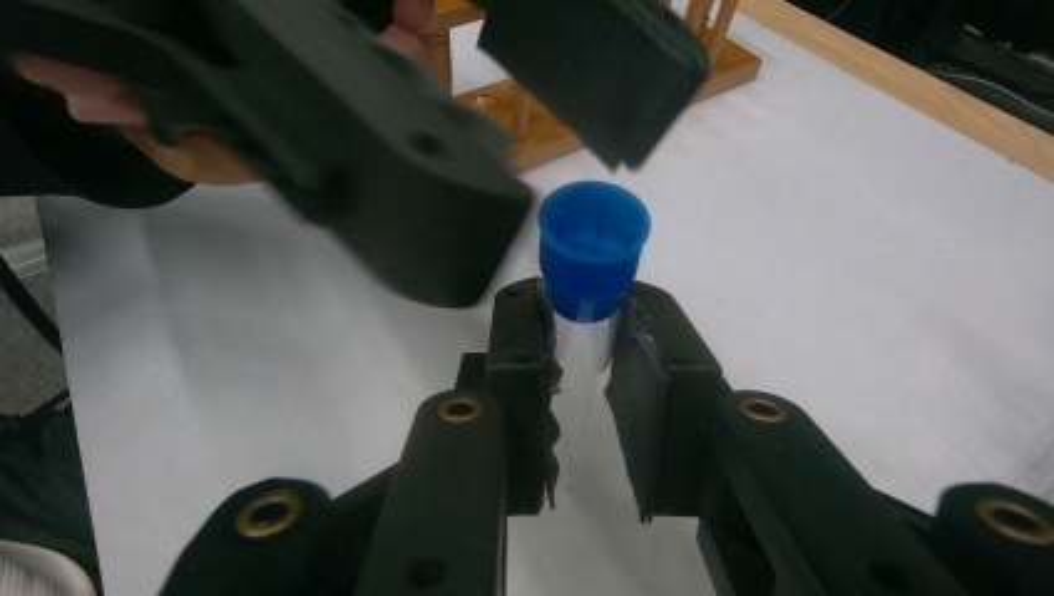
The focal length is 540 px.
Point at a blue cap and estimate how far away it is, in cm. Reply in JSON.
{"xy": [595, 222], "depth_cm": 7.0}
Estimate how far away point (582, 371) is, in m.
0.089
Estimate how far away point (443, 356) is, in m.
0.233
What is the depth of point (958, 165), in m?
0.331
